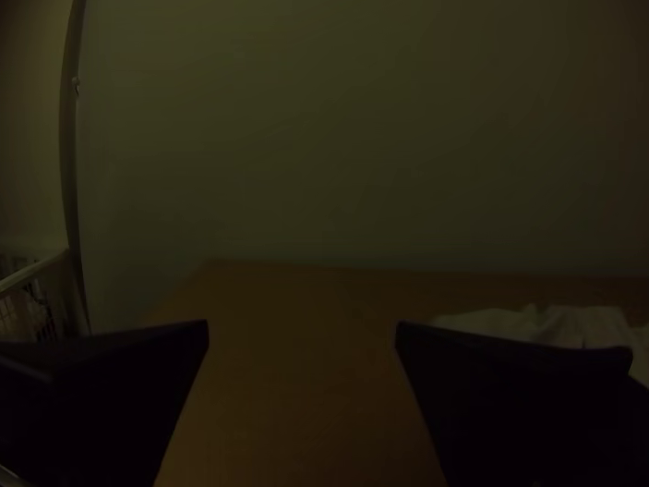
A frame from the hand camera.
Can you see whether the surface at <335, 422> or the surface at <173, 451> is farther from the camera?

The surface at <335, 422>, I'd say.

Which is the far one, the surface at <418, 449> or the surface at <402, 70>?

The surface at <402, 70> is further.

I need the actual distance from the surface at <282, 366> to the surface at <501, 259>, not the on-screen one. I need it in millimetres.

509 mm

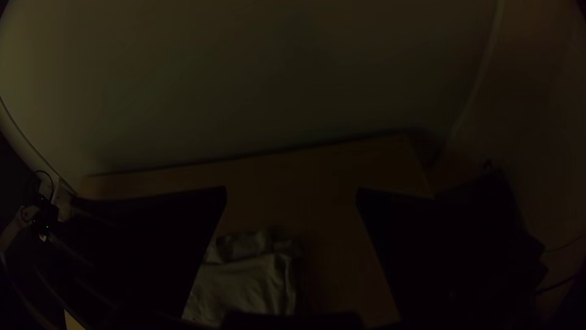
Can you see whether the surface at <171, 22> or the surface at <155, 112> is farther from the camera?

The surface at <155, 112>, I'd say.

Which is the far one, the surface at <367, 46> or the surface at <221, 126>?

The surface at <221, 126> is further.

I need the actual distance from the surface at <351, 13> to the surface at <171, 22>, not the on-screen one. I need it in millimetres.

299 mm

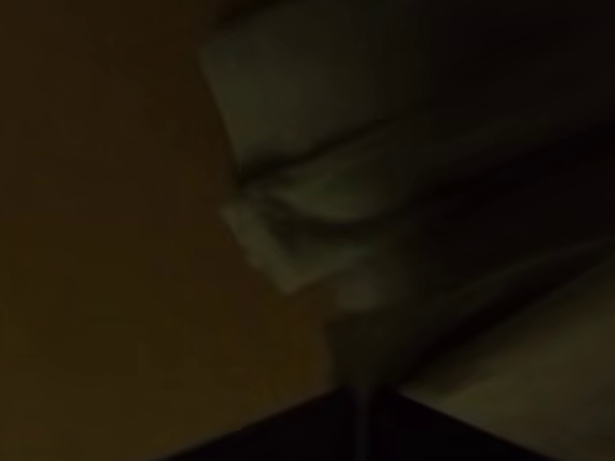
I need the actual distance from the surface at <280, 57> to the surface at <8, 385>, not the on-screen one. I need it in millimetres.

189 mm

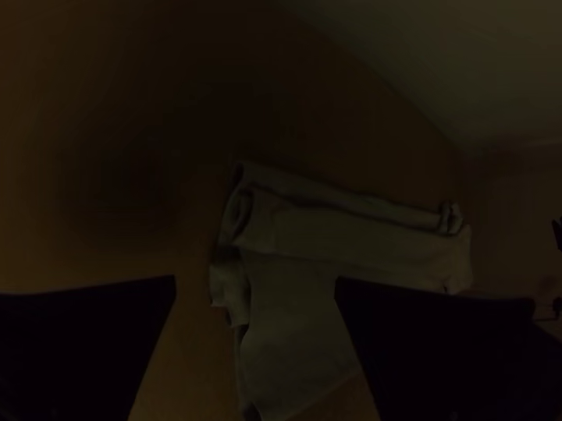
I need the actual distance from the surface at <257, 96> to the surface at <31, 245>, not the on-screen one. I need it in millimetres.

186 mm

